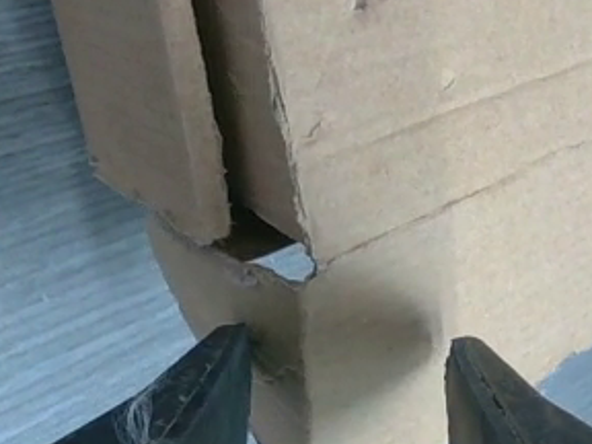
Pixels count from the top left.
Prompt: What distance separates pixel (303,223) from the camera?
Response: 0.129 meters

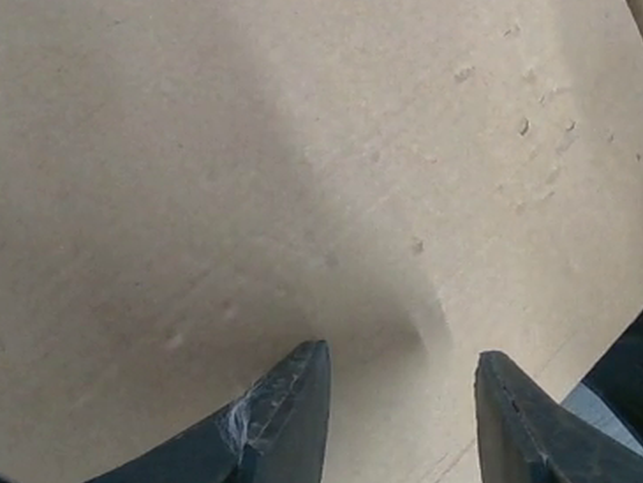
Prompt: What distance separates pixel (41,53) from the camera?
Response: 0.117 meters

